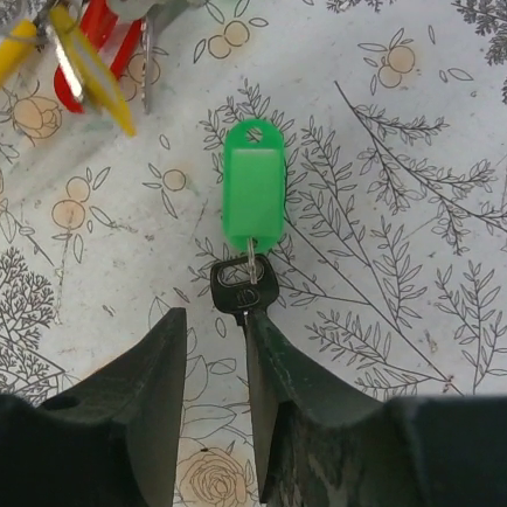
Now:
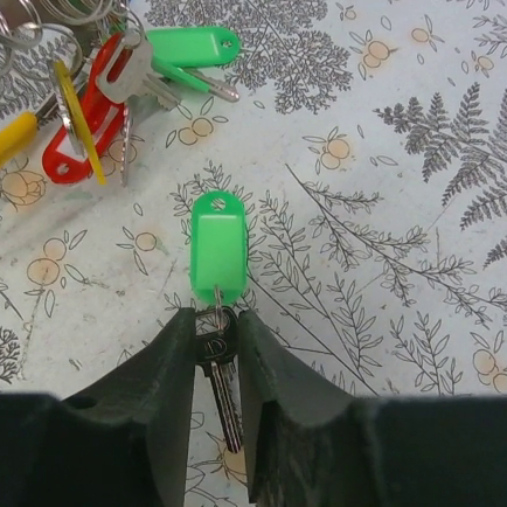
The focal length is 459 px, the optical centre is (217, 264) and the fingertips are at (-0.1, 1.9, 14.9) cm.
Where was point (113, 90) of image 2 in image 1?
[129, 7]
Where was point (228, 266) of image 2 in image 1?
[263, 210]
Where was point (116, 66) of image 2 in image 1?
out of view
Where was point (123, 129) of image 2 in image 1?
[142, 45]
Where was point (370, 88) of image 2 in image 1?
out of view
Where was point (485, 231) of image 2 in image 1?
out of view
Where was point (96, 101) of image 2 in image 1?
[107, 21]
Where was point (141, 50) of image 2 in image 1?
out of view
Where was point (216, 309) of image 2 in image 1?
[249, 259]
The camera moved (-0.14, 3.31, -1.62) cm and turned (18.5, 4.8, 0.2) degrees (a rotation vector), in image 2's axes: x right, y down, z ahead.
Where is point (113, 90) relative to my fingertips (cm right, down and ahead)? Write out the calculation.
Match in image 1: (129, 7)
Lens distortion: small
With the camera's turn undone = (129, 7) rotated by (-18.5, -4.8, -0.2) degrees = (100, 174)
Parallax in y = 174 - 90 = 84 px
Pixels from centre = 174 - 264 = -90 px
Depth = (focal length × move down - pixels from centre × move ahead) / parallax = (459 × 3.31 - (-90) × (-1.62)) / 84 = (1519.29 - 145.8) / 84 = 1373.49 / 84 = 16.4 cm
Right of the camera = (x - centre x) × depth / focal length = (113 - 217) × 16.4 / 459 = -3.7 cm
Down from the camera = (y - centre y) × depth / focal length = (90 - 264) × 16.4 / 459 = -6.2 cm
Offset = (right, down, depth) - fingertips = (-3.7, -6.2, 16.4) - (-0.1, 1.9, 14.9) = (-3.6, -8.1, 1.5) cm
Between the fingers? no
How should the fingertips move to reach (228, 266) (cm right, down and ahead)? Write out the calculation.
Match in image 1: (263, 210)
Lens distortion: small
With the camera's turn undone = (263, 210) rotated by (-18.5, -4.8, -0.2) degrees = (225, 360)
Parallax in y = 360 - 266 = 94 px
Pixels from centre = 360 - 264 = 96 px
Depth = (focal length × move down - pixels from centre × move ahead) / parallax = (459 × 3.31 - 96 × (-1.62)) / 94 = (1519.29 - (-155.52)) / 94 = 1674.81 / 94 = 17.8 cm
Right of the camera = (x - centre x) × depth / focal length = (228 - 217) × 17.8 / 459 = 0.4 cm
Down from the camera = (y - centre y) × depth / focal length = (266 - 264) × 17.8 / 459 = 0.1 cm
Offset = (right, down, depth) - fingertips = (0.4, 0.1, 17.8) - (-0.1, 1.9, 14.9) = (0.5, -1.8, 2.9) cm
Between the fingers? no
